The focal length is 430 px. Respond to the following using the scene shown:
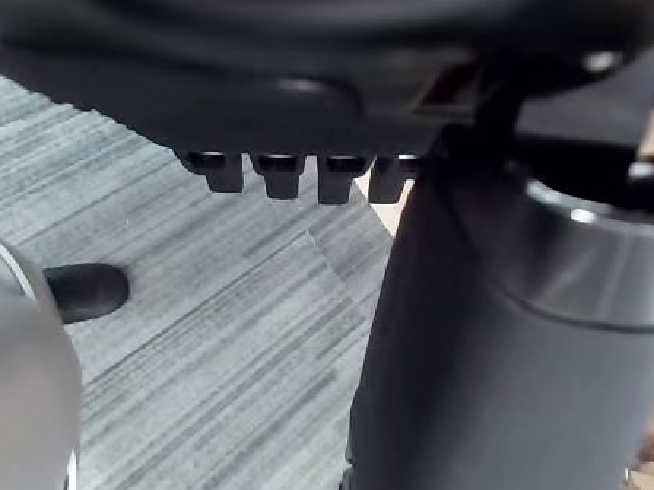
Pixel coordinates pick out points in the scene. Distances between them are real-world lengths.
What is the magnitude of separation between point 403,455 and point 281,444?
1.902ft

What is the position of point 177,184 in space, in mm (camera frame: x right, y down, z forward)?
(-201, -81, 580)

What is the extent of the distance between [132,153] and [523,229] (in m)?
0.600

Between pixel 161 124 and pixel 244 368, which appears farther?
pixel 244 368

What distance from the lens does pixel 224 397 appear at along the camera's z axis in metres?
0.564

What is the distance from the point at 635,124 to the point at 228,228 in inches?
22.72

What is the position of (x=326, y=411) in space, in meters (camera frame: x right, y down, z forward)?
(-0.001, 0.237, 0.613)

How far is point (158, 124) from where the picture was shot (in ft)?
0.212

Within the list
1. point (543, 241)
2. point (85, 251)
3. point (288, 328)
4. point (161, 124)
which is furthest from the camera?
point (288, 328)

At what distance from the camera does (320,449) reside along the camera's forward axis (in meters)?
0.602

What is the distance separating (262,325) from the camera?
1.955ft

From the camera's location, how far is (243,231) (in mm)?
605

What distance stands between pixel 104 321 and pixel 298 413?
0.922ft

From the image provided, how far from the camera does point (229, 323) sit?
58.1 centimetres

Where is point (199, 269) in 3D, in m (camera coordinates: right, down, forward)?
(-0.170, 0.032, 0.575)

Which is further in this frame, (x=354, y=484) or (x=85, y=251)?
(x=85, y=251)

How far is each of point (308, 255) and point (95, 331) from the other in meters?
0.293

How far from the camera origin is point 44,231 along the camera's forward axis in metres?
0.515

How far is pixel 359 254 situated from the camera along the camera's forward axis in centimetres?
66.8

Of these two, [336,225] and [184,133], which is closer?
[184,133]

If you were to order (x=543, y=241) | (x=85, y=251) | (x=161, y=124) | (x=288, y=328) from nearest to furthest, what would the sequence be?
(x=543, y=241), (x=161, y=124), (x=85, y=251), (x=288, y=328)

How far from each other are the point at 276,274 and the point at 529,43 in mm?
582

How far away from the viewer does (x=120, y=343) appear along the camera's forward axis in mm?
529
